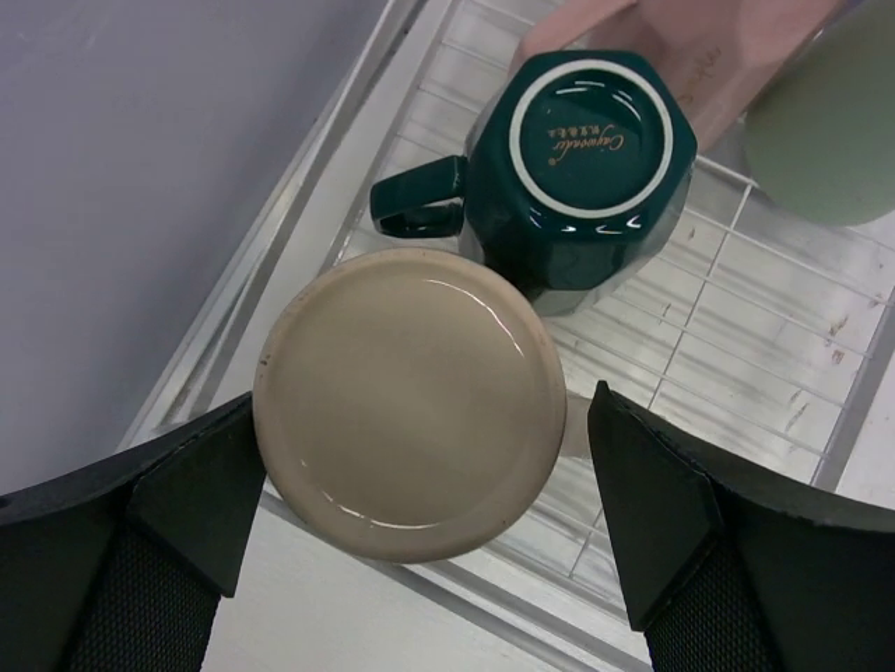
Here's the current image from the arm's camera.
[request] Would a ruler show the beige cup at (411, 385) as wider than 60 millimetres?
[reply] Yep.
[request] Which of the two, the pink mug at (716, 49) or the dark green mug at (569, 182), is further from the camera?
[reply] The pink mug.
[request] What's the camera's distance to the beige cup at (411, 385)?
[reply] 129 millimetres.
